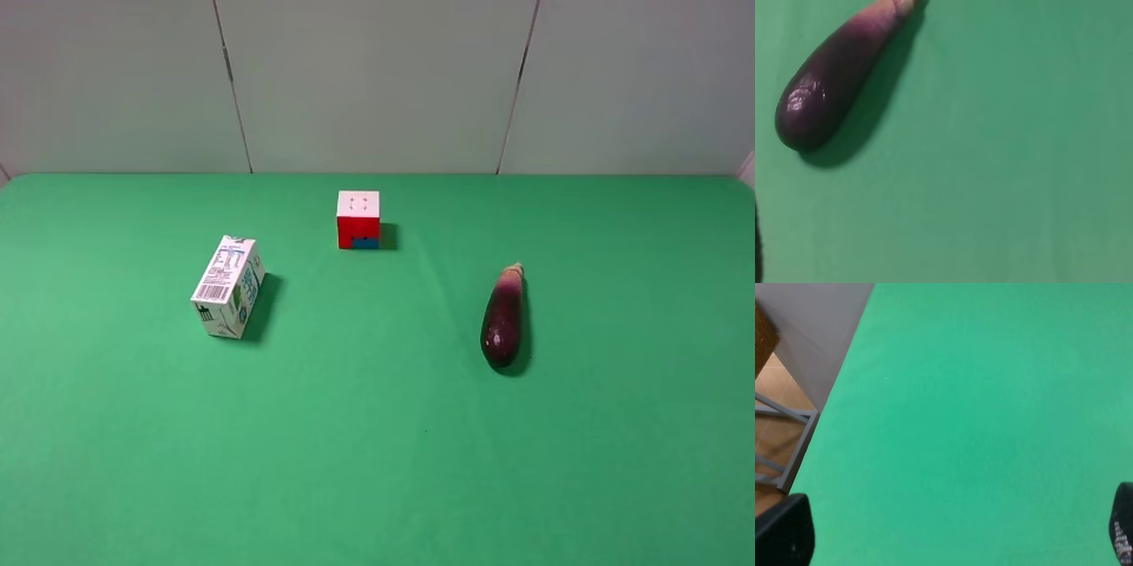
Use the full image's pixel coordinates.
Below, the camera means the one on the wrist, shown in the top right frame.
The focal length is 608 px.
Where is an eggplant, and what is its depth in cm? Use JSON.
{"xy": [838, 80], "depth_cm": 41.1}
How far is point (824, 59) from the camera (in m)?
0.420
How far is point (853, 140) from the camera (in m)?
0.416
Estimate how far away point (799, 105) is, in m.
0.398
